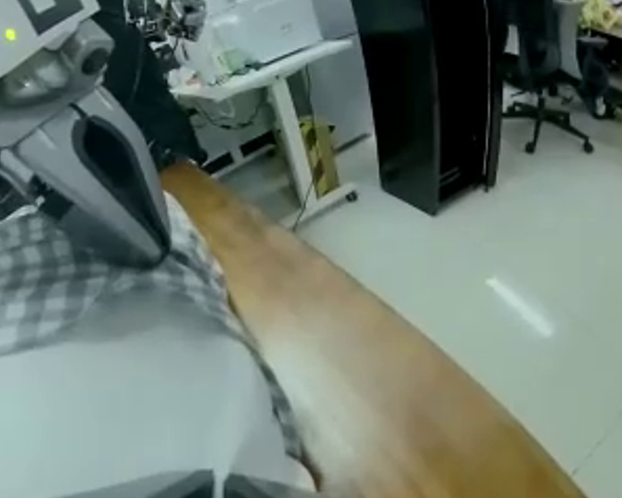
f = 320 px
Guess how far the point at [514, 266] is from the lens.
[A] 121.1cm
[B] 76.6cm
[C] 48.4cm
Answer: A
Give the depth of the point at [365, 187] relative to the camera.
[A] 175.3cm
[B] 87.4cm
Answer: A
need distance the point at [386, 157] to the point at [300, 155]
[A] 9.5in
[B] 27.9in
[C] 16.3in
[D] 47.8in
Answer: C
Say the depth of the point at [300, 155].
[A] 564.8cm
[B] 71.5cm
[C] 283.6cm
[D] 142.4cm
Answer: D
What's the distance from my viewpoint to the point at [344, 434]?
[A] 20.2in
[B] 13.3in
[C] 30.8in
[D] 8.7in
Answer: D
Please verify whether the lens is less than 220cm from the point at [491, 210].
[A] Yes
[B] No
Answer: A
